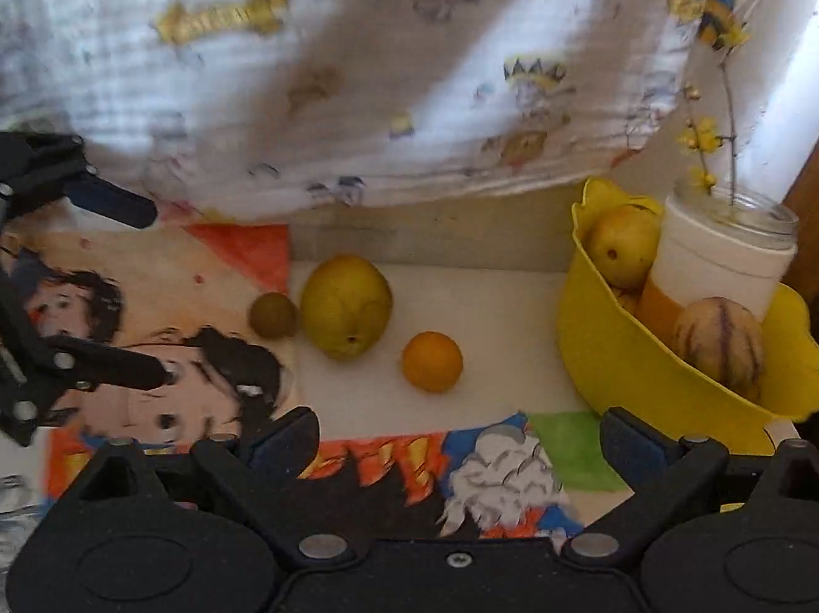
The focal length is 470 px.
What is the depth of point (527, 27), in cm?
21.8
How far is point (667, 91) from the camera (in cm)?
26.3
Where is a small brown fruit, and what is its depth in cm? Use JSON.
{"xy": [718, 337], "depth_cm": 18.8}
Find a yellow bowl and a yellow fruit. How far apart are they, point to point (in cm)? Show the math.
Yellow bowl: pixel (614, 359), depth ≈ 23.9 cm
Yellow fruit: pixel (346, 306), depth ≈ 23.4 cm
Offset in the image plane ≈ 14.4 cm
Depth offset = 23.9 − 23.4 = 0.5 cm
Distance = √(offset in the image plane² + depth offset²) = √(14.4² + 0.5²) = 14.4 cm
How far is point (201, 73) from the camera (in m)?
0.177
